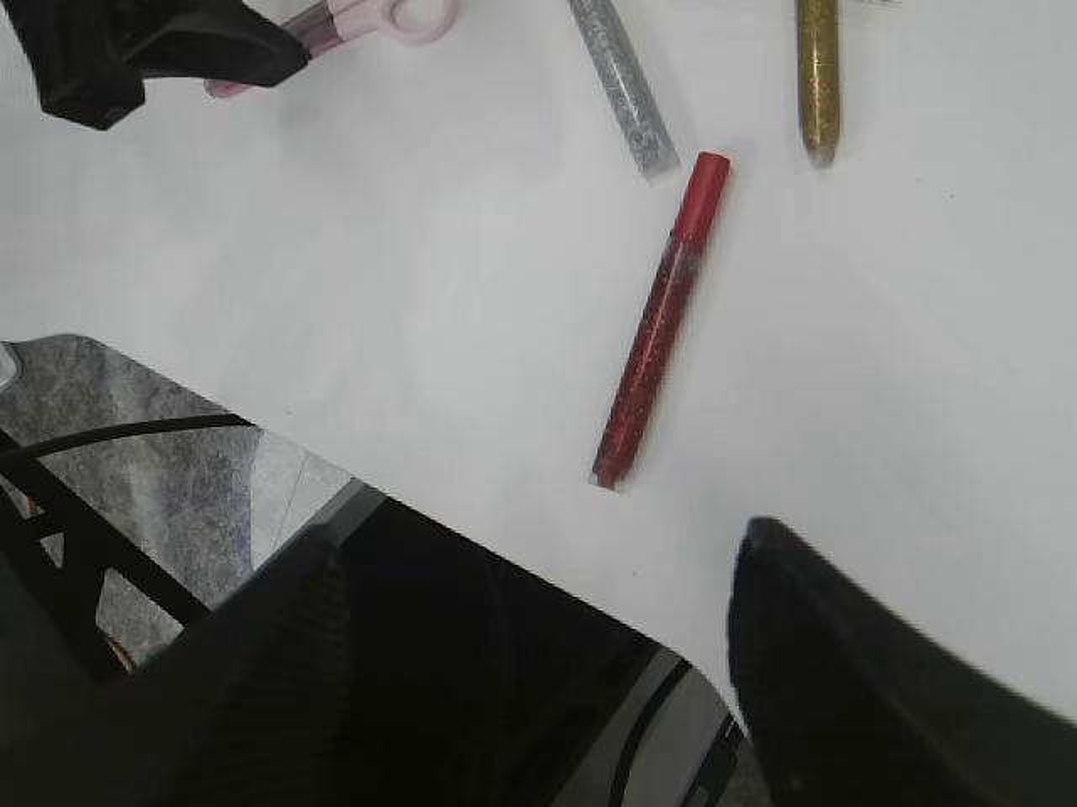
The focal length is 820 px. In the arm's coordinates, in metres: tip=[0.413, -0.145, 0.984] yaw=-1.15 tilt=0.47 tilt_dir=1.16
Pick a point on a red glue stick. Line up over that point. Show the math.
Red glue stick: at (658, 320)
Going straight down, the gripper lands at: (695, 393)
Error right in the picture: about -0.012 m
Error up in the picture: about 0.029 m
Picture right, in the arm's axes = (cos(yaw), sin(yaw)) = (cos(-1.15), sin(-1.15)) = (0.408, -0.913)
Picture up, in the arm's axes = (-sin(yaw), cos(yaw)) = (0.913, 0.408)
Move = error right * picture right + error up * picture up = -0.012 * (0.408, -0.913) + 0.029 * (0.913, 0.408) = (0.022, 0.023) m
Target = tip + move = (0.413, -0.145) + (0.022, 0.023) = (0.435, -0.122) m
Length of the move = sqrt(0.022^2 + 0.023^2) = 0.032 m
Already lined up (within 0.02 m)? 0.032 >= 0.02, so no
